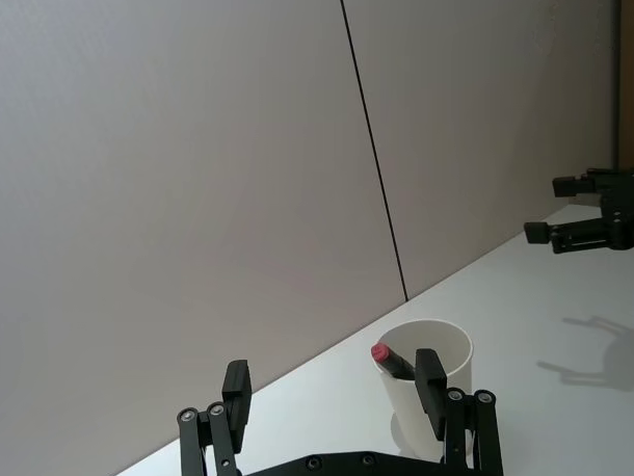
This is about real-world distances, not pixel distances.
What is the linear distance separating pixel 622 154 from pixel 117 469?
100.5 cm

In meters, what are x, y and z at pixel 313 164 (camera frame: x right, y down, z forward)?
(-0.005, -0.094, 0.523)

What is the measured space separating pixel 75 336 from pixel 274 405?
236 mm

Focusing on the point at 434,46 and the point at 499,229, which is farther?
the point at 499,229

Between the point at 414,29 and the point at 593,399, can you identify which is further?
the point at 414,29

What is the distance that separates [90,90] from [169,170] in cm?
10.4

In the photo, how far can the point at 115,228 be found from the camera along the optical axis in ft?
1.380

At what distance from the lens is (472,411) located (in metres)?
0.153

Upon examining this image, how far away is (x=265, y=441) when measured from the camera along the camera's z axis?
45.1 cm

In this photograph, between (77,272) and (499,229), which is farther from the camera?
(499,229)

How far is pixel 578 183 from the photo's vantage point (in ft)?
1.301

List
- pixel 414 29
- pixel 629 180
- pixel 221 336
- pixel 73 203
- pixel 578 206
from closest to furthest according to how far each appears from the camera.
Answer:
1. pixel 629 180
2. pixel 73 203
3. pixel 221 336
4. pixel 414 29
5. pixel 578 206

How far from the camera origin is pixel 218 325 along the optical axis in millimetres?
501

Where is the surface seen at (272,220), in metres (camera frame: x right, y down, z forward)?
(-0.055, -0.021, 0.511)

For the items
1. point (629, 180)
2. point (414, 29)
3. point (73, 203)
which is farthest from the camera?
point (414, 29)

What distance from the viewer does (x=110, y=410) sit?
45.3cm

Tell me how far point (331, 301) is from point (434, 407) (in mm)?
424

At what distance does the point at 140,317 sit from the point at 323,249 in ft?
0.789

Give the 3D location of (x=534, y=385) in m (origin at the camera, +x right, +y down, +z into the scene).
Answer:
(0.232, 0.156, 0.435)

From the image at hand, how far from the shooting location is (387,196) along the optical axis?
592mm

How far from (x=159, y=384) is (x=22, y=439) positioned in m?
0.136

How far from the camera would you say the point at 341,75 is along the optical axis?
0.516m

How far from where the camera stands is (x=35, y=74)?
14.24 inches
